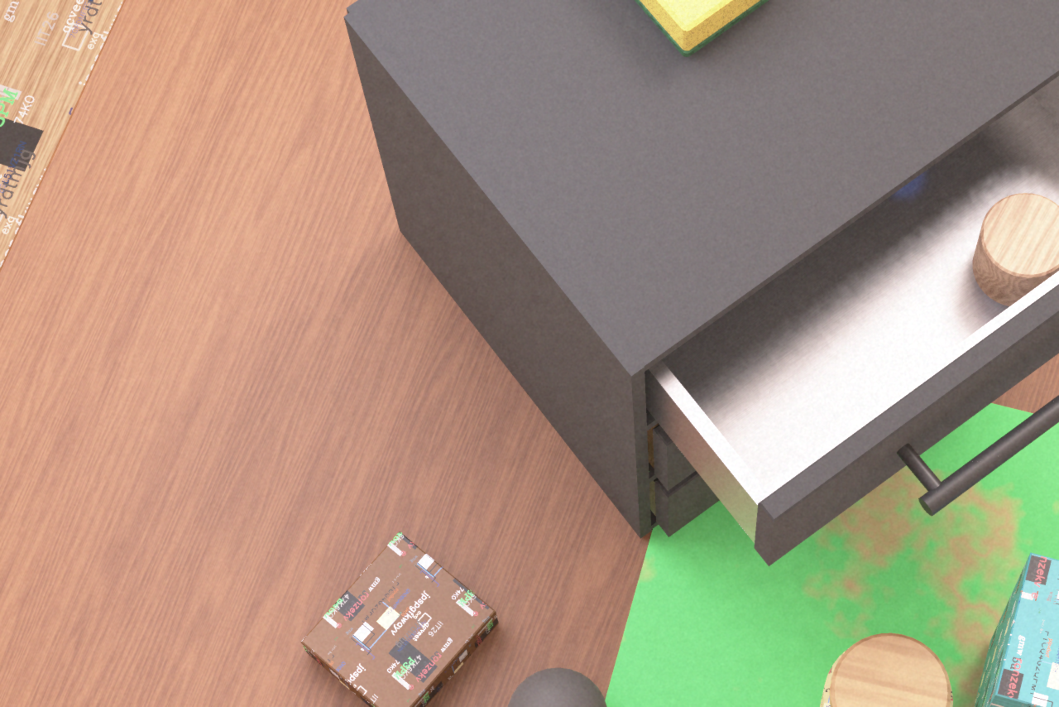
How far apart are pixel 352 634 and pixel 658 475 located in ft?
0.665

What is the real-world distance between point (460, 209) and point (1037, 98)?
1.018ft

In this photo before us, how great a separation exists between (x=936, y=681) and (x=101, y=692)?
481 millimetres

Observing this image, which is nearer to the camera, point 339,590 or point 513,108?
point 513,108

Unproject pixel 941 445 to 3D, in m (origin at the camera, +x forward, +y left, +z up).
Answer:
(1.531, -0.240, -0.054)

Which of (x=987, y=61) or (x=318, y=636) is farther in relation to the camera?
(x=318, y=636)

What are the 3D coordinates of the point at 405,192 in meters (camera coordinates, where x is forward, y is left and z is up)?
(1.493, 0.070, 0.091)

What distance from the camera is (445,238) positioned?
147.3cm

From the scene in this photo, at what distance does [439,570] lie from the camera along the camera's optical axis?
149.3cm

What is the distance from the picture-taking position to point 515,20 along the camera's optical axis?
1.328m

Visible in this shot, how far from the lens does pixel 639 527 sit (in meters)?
1.503

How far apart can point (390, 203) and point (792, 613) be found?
0.351 meters

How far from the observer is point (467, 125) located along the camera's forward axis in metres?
1.309

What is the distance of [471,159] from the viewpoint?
4.272 feet

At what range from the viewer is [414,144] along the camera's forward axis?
138.0 centimetres

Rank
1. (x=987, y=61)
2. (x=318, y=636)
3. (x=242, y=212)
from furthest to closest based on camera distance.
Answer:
(x=242, y=212)
(x=318, y=636)
(x=987, y=61)

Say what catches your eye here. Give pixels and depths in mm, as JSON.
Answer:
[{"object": "cylinder", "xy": [1017, 247], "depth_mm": 1318}]

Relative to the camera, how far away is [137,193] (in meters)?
1.617
